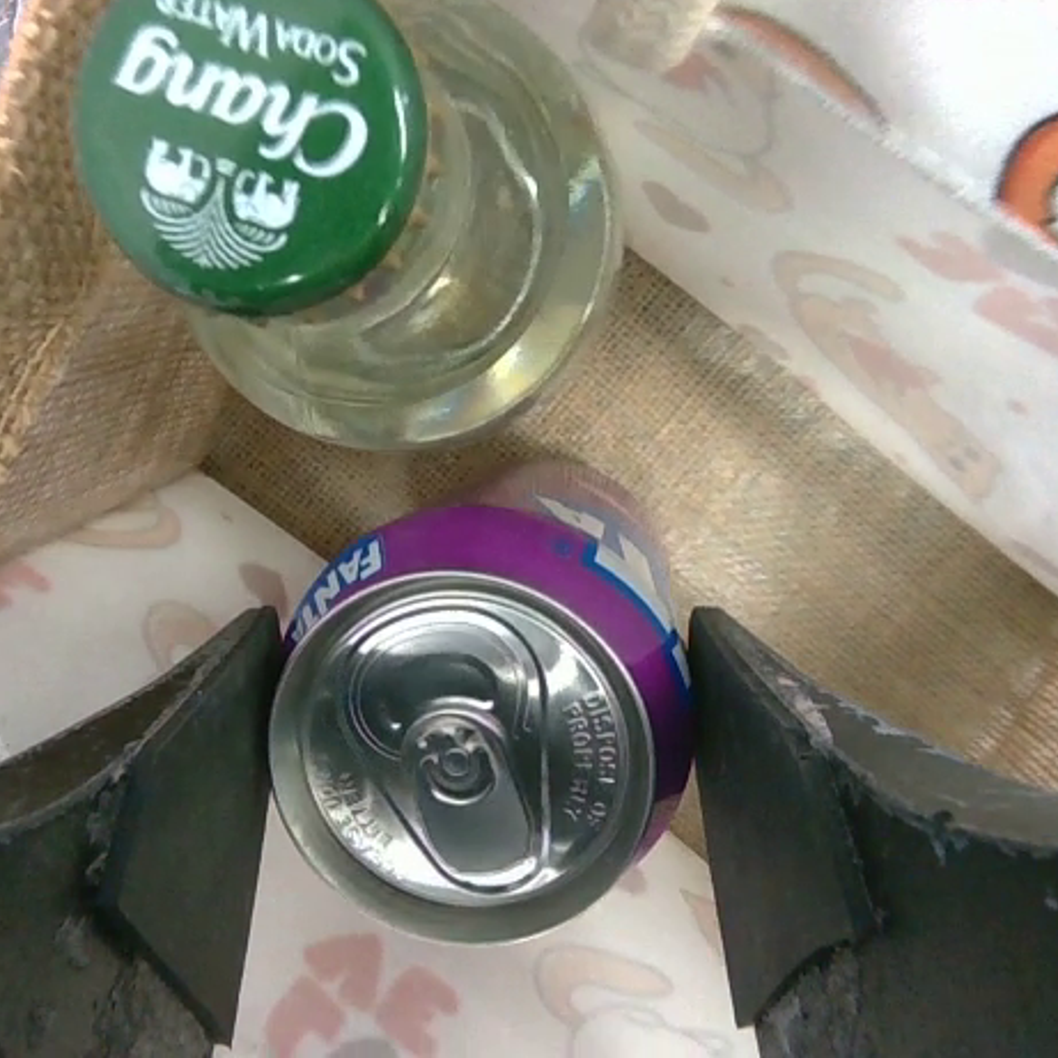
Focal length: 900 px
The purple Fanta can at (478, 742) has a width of 0.060m.
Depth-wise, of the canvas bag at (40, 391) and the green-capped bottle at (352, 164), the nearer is the green-capped bottle.
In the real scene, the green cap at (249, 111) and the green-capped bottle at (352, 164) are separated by 0.008m, point to point.
